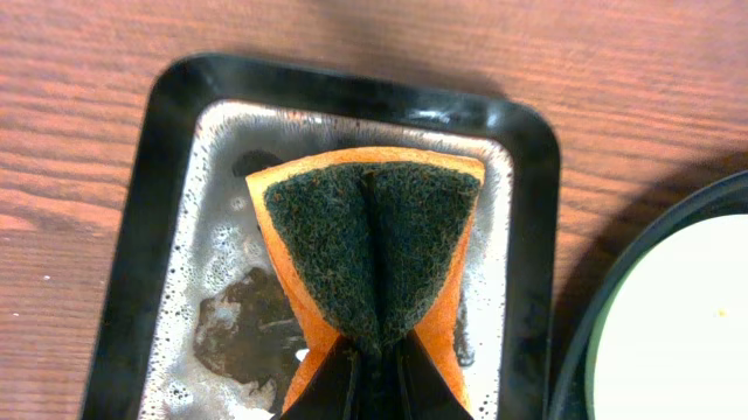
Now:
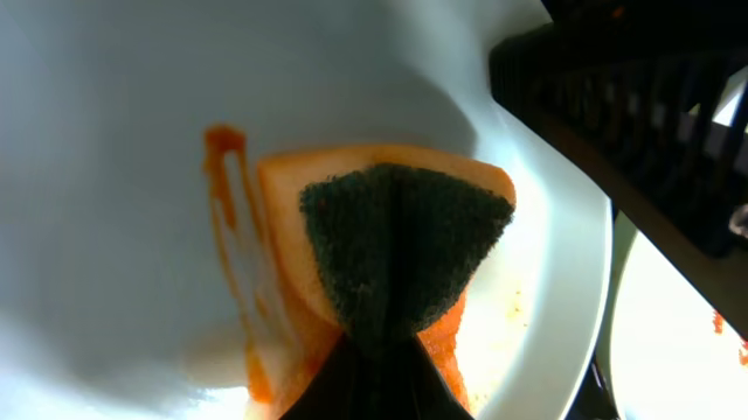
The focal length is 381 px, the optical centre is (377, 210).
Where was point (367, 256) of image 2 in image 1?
moved
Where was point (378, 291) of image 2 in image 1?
moved
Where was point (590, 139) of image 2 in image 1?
moved
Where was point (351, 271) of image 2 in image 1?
moved
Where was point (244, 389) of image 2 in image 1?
out of view
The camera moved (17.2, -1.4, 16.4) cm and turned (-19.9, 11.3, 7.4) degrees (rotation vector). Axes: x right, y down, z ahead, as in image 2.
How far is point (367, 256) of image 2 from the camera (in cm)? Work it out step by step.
Same point in image 1: it moved, so can't triangulate
Depth ≈ 8.7 cm
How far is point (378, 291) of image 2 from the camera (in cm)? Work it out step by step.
Same point in image 1: it moved, so can't triangulate
Depth ≈ 8.4 cm
